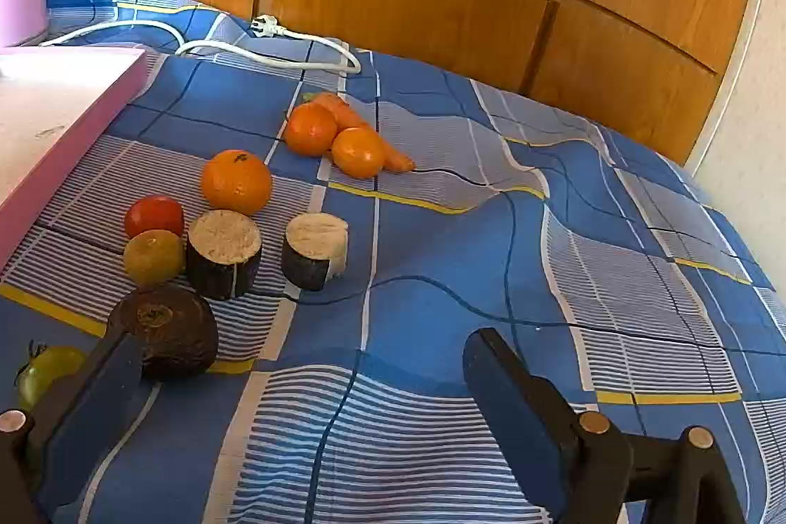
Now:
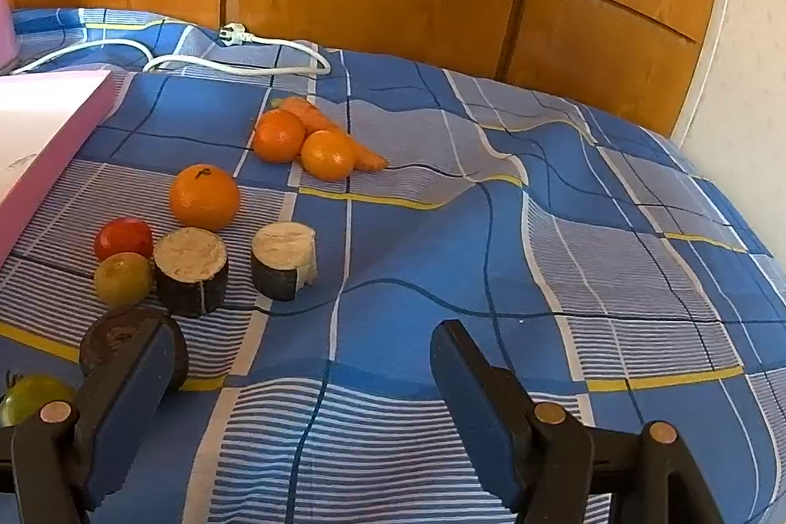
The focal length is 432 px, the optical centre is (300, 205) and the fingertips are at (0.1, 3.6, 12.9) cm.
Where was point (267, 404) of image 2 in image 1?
[297, 389]
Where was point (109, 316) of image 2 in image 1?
[138, 292]
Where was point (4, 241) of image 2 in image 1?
[29, 210]
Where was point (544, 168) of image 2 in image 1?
[565, 183]
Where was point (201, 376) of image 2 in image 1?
[230, 359]
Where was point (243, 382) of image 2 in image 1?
[272, 367]
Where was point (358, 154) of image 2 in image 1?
[387, 154]
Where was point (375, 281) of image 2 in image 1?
[402, 277]
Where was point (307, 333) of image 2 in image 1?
[335, 323]
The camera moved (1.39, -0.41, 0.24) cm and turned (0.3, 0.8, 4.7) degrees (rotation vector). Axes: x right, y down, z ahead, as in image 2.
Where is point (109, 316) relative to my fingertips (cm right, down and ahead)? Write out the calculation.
Match in image 1: (138, 292)
Lens distortion: too large to triangulate
Depth ~ 15.6 cm
Right of the camera ~ -7.6 cm
Down from the camera ~ 4.4 cm
From the fingertips = (right, down, depth) - fingertips = (-7.6, 4.4, 15.6) - (0.1, 3.6, 12.9) = (-7.7, 0.8, 2.7) cm
Would closing now pinch that exact spot? no
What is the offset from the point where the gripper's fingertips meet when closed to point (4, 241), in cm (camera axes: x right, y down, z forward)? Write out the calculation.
Match in image 1: (29, 210)
Lens distortion: too large to triangulate
Depth ~ 18.9 cm
Right of the camera ~ -15.7 cm
Down from the camera ~ 1.9 cm
From the fingertips = (right, down, depth) - fingertips = (-15.7, 1.9, 18.9) - (0.1, 3.6, 12.9) = (-15.8, -1.7, 6.0) cm
Would closing now pinch that exact spot? no
